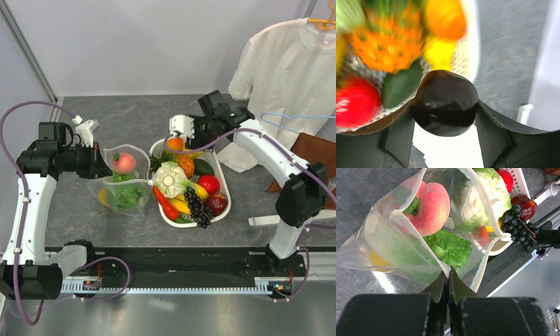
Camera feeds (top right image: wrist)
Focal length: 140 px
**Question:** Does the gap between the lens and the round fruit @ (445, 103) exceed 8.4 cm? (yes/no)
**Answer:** yes

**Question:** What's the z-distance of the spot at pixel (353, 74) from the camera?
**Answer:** 9.2 in

